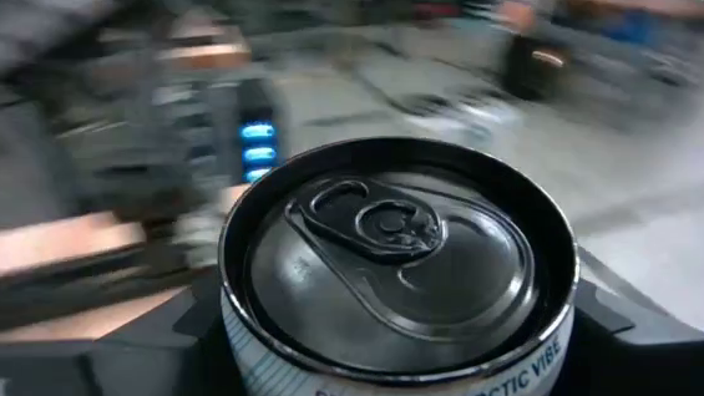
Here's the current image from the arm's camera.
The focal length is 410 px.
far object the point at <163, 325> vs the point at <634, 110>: the point at <634, 110>
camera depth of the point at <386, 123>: 9.5 ft
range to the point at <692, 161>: 8.1 ft
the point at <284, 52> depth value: 13.9 ft
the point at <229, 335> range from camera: 0.2 ft
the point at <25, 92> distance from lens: 0.6 ft
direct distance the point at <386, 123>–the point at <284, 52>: 6.3 ft
